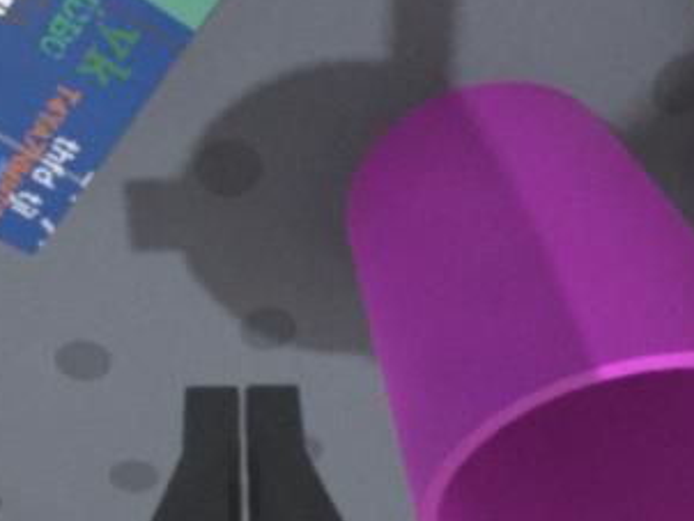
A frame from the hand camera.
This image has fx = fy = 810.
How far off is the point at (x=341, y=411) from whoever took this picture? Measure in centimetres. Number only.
26.9

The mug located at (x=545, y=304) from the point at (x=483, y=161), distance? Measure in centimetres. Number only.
4.5

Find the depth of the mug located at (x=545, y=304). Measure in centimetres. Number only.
14.3

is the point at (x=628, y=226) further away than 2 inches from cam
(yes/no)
Yes

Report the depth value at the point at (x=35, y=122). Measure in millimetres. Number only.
174

